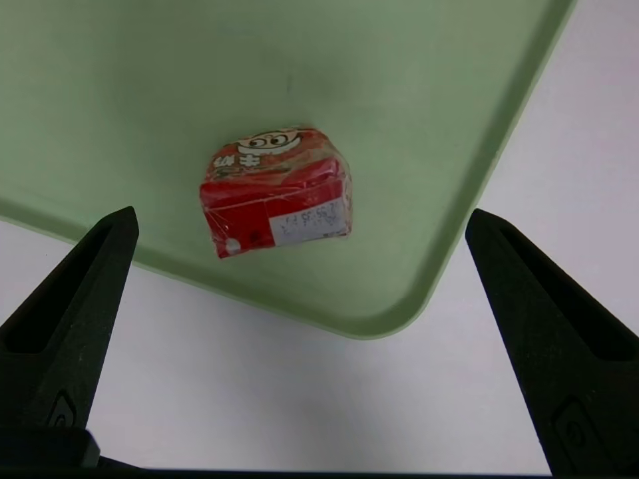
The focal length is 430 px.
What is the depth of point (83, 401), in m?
0.084
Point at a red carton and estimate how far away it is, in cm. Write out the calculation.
Position in the image: (275, 188)
Edges: (202, 202), (350, 175)
Span in the image = √((350 − 202)² + (202 − 175)²) = 150 px
Actual span ≈ 4.8 cm
Depth = focal length × actual span ÷ span in the image = 430 × 4.8 ÷ 150 = 13.8 cm
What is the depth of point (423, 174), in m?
0.224
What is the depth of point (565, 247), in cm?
23.4
